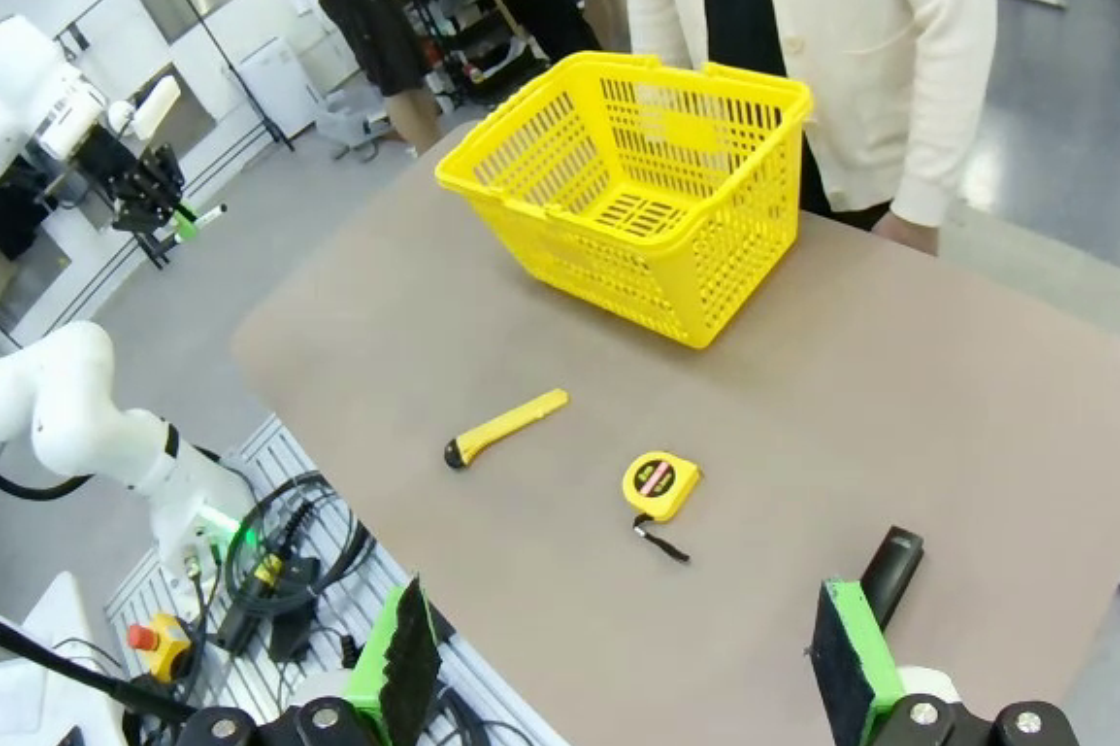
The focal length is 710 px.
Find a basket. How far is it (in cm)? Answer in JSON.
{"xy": [639, 181], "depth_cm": 90.5}
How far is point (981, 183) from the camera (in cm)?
195.8
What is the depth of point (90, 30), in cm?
290.8
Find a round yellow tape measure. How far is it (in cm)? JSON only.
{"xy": [660, 478], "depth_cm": 62.4}
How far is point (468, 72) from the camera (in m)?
3.121
